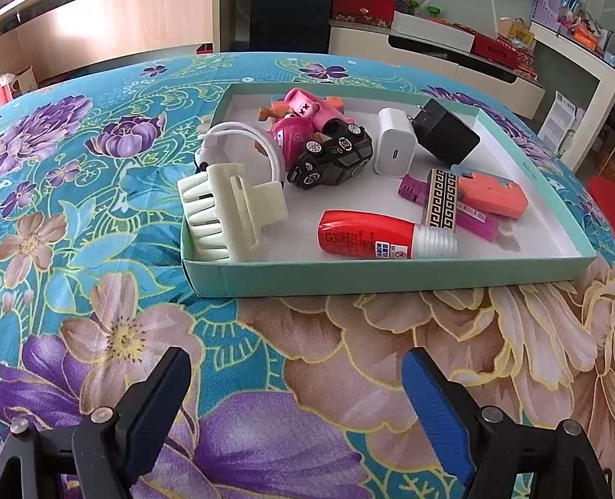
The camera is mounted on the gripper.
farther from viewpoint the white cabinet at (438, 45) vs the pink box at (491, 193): The white cabinet
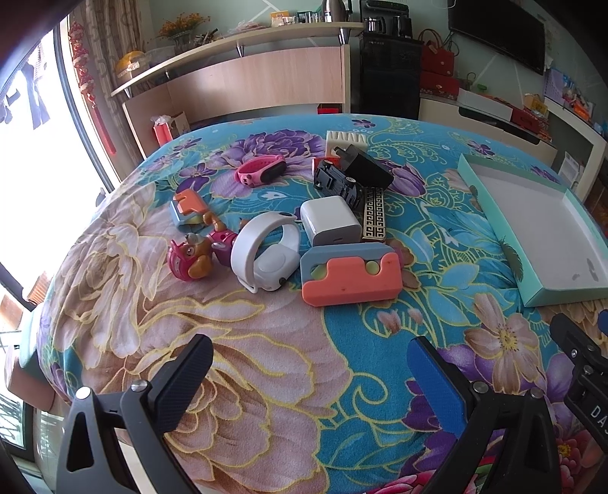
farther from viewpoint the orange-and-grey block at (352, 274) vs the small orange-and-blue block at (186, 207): The small orange-and-blue block
